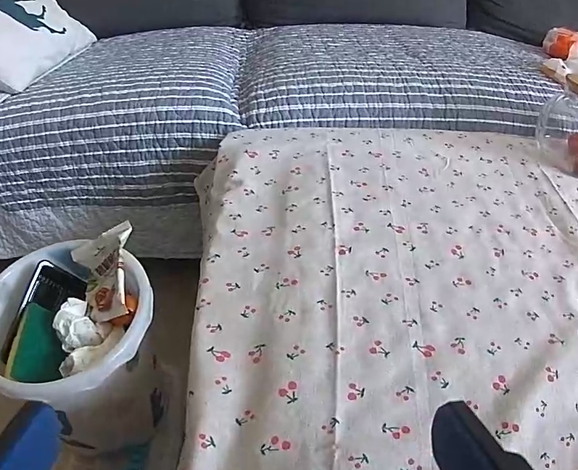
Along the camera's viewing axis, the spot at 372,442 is 26 cm out.
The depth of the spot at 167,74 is 68 cm.
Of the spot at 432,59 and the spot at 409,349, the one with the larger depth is the spot at 432,59.
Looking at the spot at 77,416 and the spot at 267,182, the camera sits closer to the spot at 77,416.
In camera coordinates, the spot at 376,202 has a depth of 47 cm.
